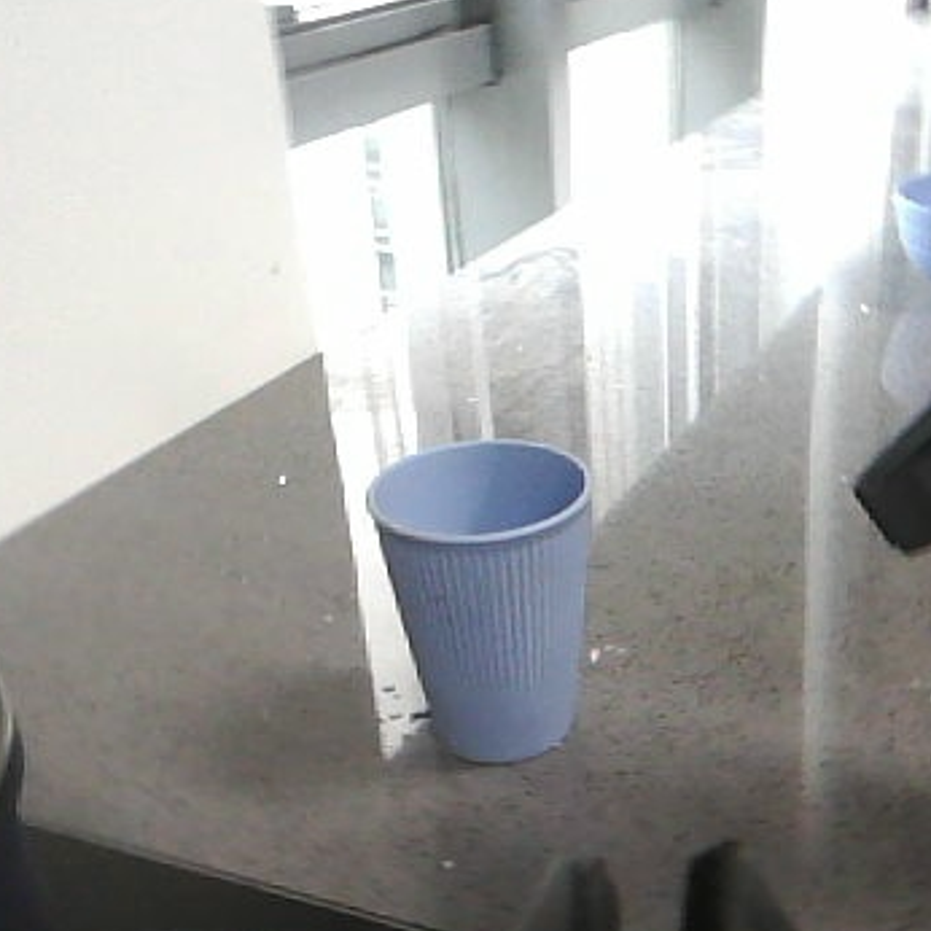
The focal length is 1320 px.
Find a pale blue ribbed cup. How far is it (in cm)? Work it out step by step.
Position in the image: (485, 641)
Endpoints: (464, 445), (554, 747)
Size in the image = sqrt((554 - 464)^2 + (747 - 445)^2) = 315 px
Real size: about 12.4 cm
Distance = focal length * real size / size in the image = 1320 * 12.4 / 315 = 52.0 cm
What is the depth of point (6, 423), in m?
0.672
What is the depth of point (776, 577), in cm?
63.4
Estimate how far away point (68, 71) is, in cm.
66.4
